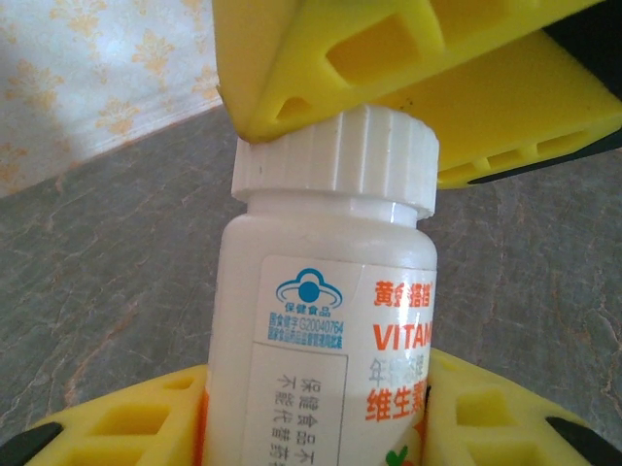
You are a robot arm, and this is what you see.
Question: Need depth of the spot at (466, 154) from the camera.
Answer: 9.0 cm

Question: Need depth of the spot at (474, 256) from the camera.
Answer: 37.1 cm

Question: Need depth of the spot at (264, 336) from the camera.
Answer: 6.5 cm

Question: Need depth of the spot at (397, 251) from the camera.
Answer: 6.6 cm

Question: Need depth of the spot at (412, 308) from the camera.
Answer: 6.8 cm

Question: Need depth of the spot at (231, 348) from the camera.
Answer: 6.9 cm

